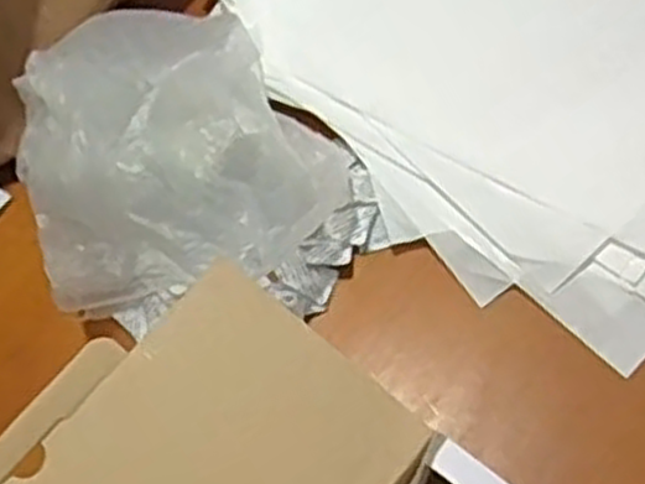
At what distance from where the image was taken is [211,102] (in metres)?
0.554

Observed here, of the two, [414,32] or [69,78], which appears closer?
[69,78]

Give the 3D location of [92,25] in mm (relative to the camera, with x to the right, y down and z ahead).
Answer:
(-147, -138, 624)

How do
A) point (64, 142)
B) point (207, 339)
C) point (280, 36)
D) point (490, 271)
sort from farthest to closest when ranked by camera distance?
point (280, 36) > point (490, 271) > point (64, 142) > point (207, 339)

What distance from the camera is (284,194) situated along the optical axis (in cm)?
56.0

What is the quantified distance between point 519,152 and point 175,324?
0.271m

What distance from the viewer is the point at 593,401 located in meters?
0.572

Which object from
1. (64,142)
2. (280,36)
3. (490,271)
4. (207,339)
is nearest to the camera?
(207,339)

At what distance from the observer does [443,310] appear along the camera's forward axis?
1.994ft

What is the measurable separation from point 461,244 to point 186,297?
0.206 meters

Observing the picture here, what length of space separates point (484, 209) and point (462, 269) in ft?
0.137

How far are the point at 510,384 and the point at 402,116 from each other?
196mm

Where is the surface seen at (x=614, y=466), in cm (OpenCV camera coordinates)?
(17.6, 13.4, 55.4)

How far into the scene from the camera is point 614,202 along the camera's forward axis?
0.606 metres

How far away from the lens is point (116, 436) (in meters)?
0.470

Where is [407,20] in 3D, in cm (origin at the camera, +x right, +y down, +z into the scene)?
(6.1, -15.8, 68.7)

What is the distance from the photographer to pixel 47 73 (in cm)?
58.0

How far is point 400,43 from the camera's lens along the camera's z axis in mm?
677

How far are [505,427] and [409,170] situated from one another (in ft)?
0.597

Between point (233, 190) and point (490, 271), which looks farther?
point (490, 271)

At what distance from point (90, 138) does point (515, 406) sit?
0.298m

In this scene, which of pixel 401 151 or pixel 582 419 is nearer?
pixel 582 419

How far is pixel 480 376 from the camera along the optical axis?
1.925 ft
